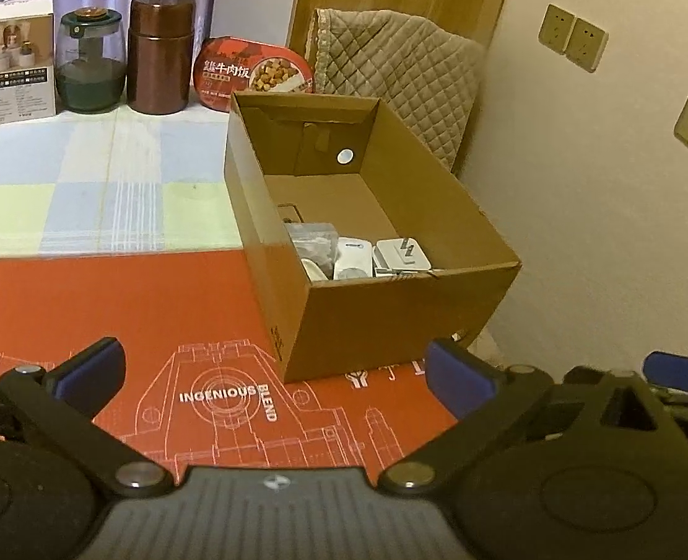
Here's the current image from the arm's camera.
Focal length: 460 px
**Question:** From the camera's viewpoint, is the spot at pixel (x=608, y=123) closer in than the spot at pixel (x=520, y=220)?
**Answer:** yes

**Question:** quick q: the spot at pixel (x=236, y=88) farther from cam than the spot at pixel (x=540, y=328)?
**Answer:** no

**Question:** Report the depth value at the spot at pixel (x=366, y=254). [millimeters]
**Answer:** 521mm

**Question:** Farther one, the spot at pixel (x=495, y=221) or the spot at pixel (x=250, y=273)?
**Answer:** the spot at pixel (x=495, y=221)

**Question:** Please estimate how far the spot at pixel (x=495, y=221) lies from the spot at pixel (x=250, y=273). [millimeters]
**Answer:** 755mm

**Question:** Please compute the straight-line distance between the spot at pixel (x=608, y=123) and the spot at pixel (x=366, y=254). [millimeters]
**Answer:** 602mm

